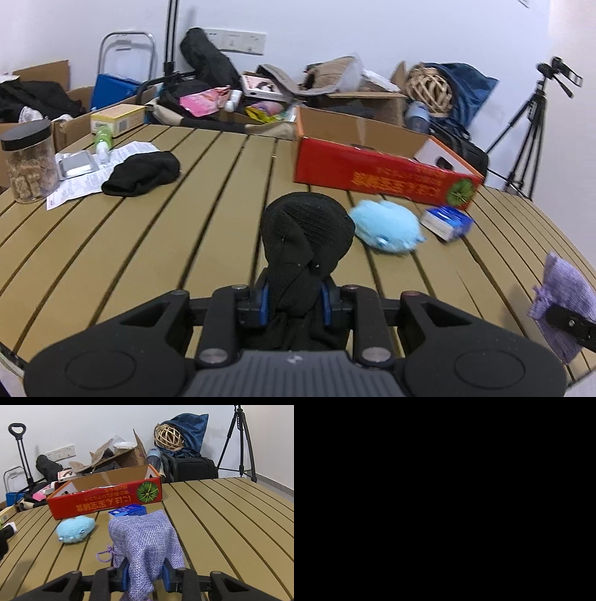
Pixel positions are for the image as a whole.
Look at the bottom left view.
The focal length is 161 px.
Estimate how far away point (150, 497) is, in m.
0.432
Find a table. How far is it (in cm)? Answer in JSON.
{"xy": [242, 519], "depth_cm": 31.3}
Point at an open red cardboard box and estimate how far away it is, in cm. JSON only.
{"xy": [104, 502], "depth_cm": 42.2}
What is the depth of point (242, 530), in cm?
27.8
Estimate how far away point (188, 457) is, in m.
0.826
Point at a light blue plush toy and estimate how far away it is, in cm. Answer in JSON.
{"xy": [75, 530], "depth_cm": 30.0}
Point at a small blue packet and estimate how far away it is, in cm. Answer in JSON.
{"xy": [127, 510], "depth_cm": 35.4}
